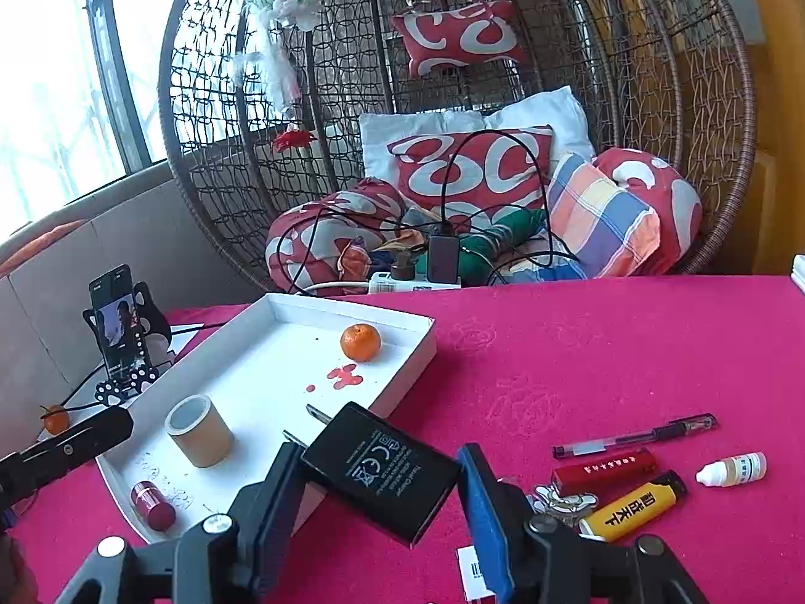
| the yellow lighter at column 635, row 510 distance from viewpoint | 18 cm |
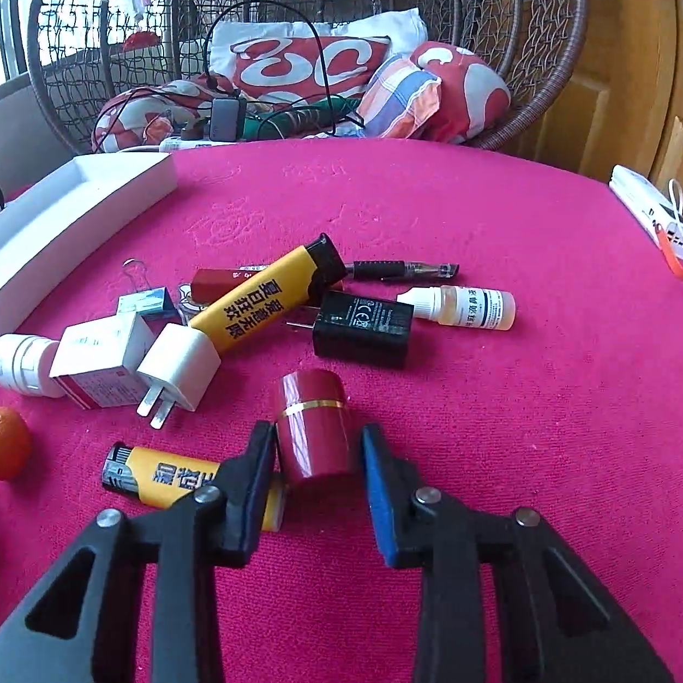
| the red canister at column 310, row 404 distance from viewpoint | 11 cm |
